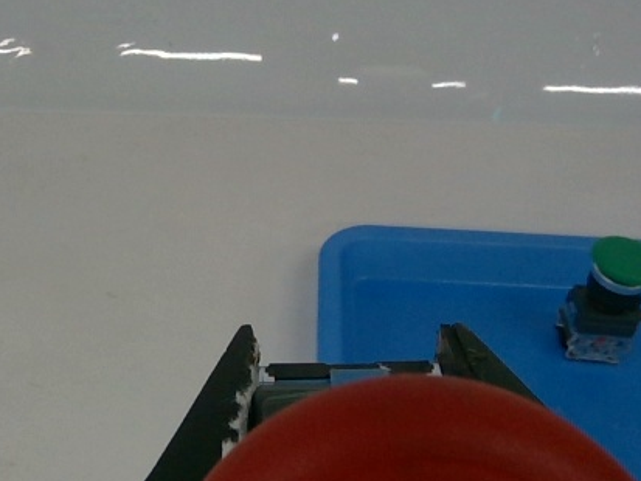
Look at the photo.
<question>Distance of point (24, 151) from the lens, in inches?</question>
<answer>The depth is 21.3 inches.</answer>
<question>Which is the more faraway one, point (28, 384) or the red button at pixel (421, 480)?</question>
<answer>Point (28, 384).</answer>
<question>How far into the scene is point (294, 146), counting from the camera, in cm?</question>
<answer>That's 57.1 centimeters.</answer>
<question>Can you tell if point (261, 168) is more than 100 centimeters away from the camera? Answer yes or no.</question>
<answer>no</answer>
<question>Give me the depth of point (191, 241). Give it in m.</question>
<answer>Looks like 0.459 meters.</answer>
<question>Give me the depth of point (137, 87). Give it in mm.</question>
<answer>I'd say 603 millimeters.</answer>
